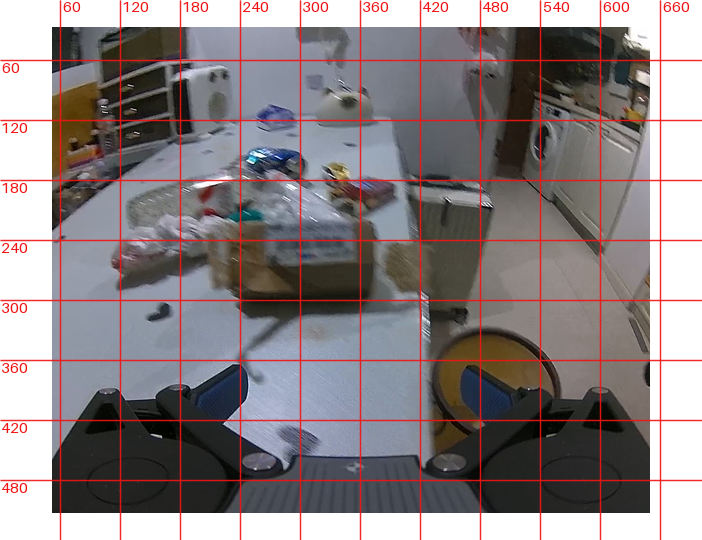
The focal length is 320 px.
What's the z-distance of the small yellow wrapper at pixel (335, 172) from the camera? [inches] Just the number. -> 20.2
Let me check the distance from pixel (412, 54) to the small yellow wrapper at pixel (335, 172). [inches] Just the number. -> 28.7
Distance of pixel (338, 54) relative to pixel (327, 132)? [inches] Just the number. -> 14.4
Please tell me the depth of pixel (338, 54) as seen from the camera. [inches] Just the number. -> 36.5
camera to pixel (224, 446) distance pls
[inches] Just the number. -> 2.4
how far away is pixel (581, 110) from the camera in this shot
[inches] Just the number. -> 67.1
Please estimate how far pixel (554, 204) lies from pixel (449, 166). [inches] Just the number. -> 71.1
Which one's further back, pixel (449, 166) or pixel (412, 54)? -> pixel (449, 166)
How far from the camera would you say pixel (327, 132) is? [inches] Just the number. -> 33.0
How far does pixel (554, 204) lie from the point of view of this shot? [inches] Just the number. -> 91.1
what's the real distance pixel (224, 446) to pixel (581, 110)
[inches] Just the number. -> 105.4
